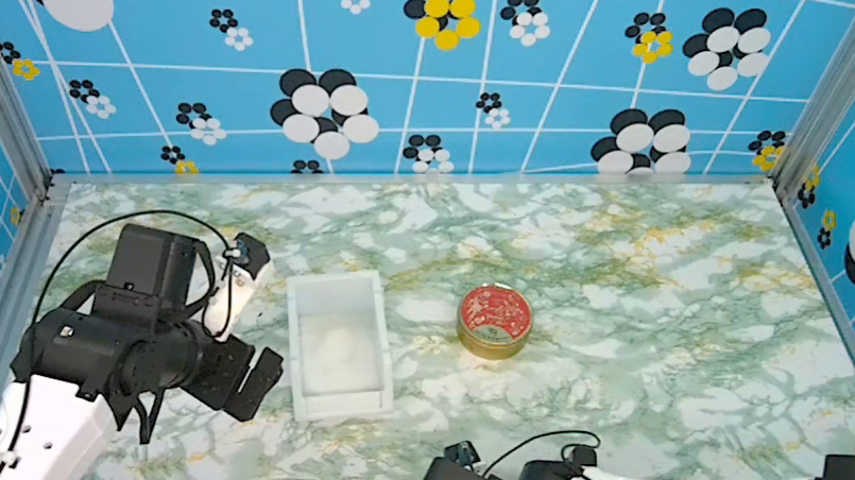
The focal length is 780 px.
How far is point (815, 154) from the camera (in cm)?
117.8
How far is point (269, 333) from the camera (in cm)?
104.9
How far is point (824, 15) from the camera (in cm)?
103.5
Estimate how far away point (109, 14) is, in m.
1.05
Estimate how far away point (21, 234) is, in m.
1.23
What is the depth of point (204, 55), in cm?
110.0
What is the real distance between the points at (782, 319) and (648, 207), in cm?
24.6
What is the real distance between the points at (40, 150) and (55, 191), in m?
0.07
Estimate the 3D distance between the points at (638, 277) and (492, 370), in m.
0.27
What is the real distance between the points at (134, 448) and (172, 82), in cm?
51.6
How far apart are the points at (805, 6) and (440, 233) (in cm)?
56.9
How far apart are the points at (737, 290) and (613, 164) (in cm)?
28.0
